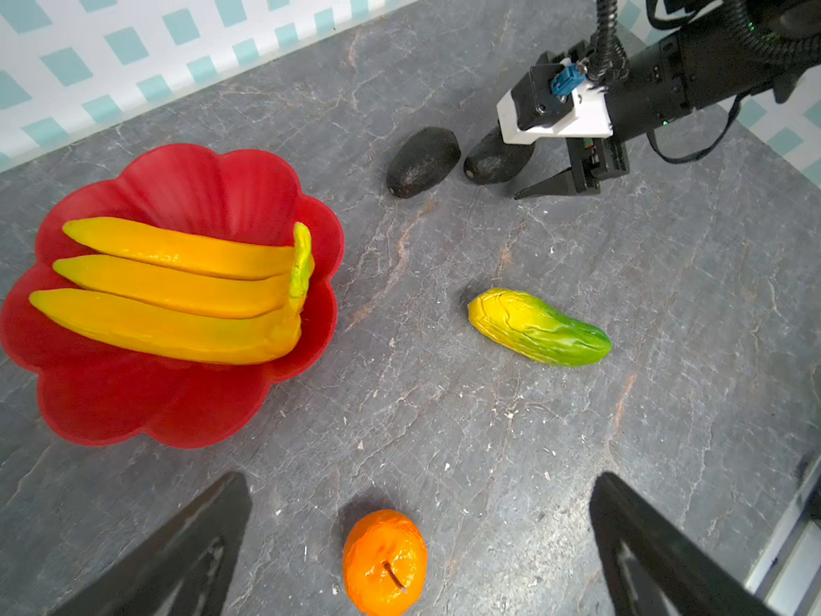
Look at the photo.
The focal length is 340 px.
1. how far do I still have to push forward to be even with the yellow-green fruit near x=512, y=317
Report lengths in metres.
0.200 metres
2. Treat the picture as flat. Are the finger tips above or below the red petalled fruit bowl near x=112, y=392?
Below
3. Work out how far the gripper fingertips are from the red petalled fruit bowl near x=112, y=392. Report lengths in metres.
0.289 metres
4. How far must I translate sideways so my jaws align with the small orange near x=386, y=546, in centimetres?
Left: 1.9 centimetres
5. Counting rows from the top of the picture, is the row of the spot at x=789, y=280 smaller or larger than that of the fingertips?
Smaller
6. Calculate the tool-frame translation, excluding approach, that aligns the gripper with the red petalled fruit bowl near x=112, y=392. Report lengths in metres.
Left: 0.231 metres; down: 0.091 metres
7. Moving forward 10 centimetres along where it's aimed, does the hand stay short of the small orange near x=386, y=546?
No
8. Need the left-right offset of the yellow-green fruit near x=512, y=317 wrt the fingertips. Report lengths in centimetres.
Right: 8.7 centimetres
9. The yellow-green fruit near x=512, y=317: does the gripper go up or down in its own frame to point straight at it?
Down
